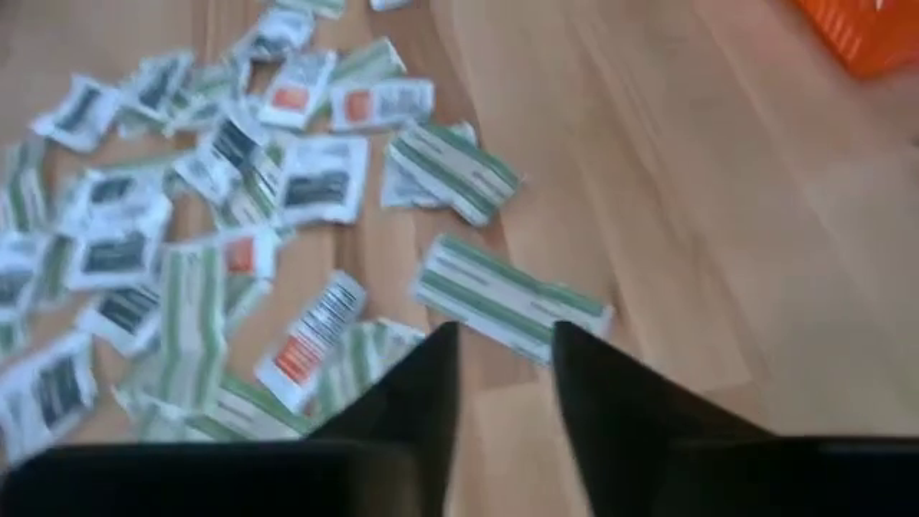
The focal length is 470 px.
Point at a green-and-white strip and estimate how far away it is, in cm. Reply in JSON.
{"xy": [511, 306], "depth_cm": 21.1}
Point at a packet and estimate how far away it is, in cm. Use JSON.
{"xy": [289, 366], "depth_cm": 22.0}
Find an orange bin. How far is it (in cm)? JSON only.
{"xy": [869, 28], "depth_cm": 20.8}
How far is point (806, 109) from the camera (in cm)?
22.4
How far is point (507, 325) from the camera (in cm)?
20.7
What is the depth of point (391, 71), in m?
0.284
